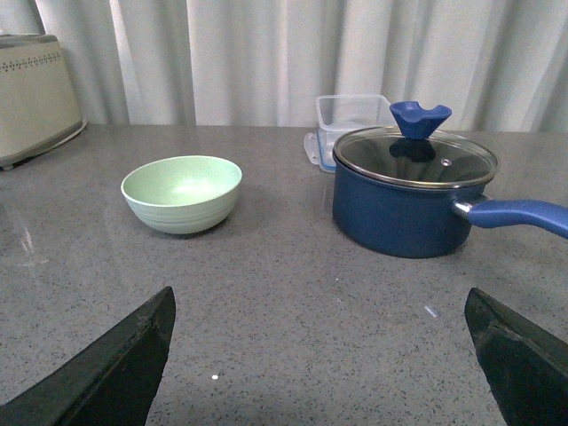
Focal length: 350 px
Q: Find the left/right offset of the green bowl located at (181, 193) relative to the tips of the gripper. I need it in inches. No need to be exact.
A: Left by 6 inches.
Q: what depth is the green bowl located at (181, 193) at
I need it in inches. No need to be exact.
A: 18 inches.
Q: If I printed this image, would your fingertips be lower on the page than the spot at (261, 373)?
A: No.
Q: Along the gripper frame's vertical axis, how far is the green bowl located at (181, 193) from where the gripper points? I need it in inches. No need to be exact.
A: Down by 5 inches.
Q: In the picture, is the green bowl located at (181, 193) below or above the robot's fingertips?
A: Above.
